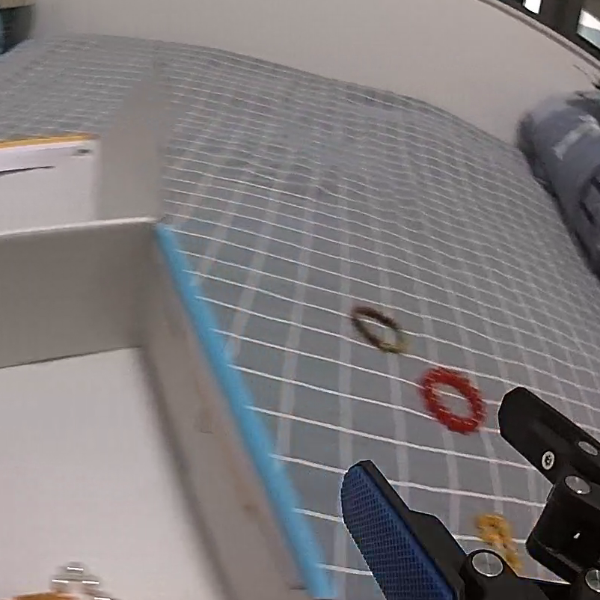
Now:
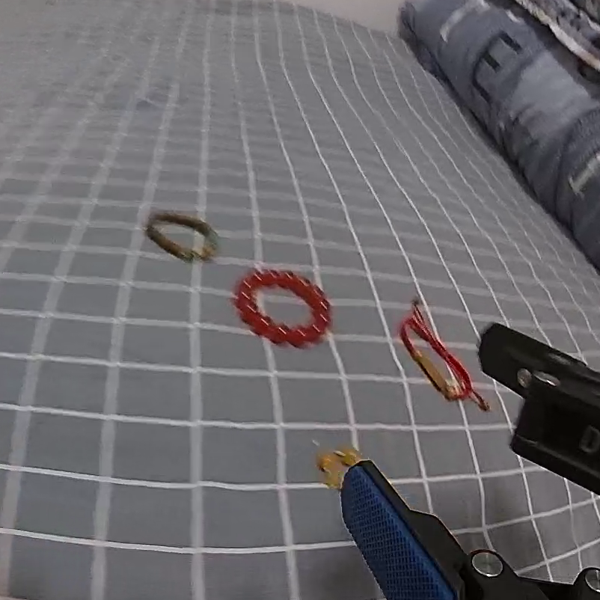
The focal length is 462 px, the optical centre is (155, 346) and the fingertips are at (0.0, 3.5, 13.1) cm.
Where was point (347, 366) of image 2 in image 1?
[495, 453]
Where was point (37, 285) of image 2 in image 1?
[275, 352]
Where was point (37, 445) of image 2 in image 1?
[295, 488]
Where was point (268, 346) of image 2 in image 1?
[446, 431]
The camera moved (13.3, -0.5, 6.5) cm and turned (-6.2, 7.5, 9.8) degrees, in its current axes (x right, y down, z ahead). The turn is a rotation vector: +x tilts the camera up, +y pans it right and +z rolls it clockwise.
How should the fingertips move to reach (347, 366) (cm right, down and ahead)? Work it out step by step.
Match in image 1: (495, 453)
Lens distortion: too large to triangulate
Depth by eye ~ 29.3 cm
Right of the camera ~ 13.0 cm
Down from the camera ~ 1.4 cm
Offset = (right, down, depth) - fingertips = (13.0, 1.4, 29.3) - (0.0, 3.5, 13.1) = (13.0, -2.1, 16.2) cm
If I closed now, would that point be between the fingertips? no
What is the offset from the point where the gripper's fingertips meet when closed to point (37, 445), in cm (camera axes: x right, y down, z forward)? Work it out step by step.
Match in image 1: (295, 488)
Lens distortion: too large to triangulate
Depth by eye ~ 24.7 cm
Right of the camera ~ -6.6 cm
Down from the camera ~ 5.5 cm
Offset = (right, down, depth) - fingertips = (-6.6, 5.5, 24.7) - (0.0, 3.5, 13.1) = (-6.6, 2.0, 11.6) cm
If I closed now, would that point be between the fingertips? no
